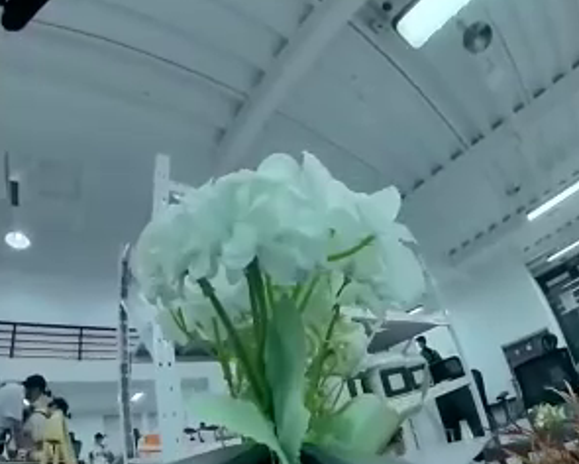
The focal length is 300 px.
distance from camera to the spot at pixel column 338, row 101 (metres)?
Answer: 2.03 meters
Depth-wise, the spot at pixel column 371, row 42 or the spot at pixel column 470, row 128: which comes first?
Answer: the spot at pixel column 371, row 42
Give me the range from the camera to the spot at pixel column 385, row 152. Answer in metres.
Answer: 2.49 meters
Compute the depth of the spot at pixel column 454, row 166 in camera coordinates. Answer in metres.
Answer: 2.68 meters
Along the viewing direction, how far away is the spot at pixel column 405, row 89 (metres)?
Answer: 2.03 meters
